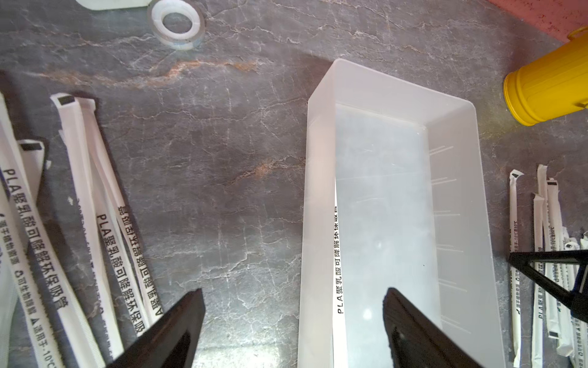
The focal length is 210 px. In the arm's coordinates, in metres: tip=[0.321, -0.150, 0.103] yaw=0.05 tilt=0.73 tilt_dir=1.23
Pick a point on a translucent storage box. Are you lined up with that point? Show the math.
Translucent storage box: at (393, 142)
Where the gripper would land if lowered vertically: (258, 265)
Error right in the image ≈ 0.158 m
Error up in the image ≈ 0.122 m
Image right, in the arm's axes = (cos(yaw), sin(yaw)) = (cos(0.05), sin(0.05)) = (0.999, 0.050)
Image up, in the arm's axes = (-sin(yaw), cos(yaw)) = (-0.050, 0.999)
Move = error right · image right + error up · image up = 0.158 · (0.999, 0.050) + 0.122 · (-0.050, 0.999) = (0.152, 0.130) m
New position = tip + move = (0.321, -0.150) + (0.152, 0.130) = (0.473, -0.020) m
Distance to move = √(0.152² + 0.130²) = 0.200 m
Lined up (within 0.02 m)? 0.200 ≥ 0.02, so no
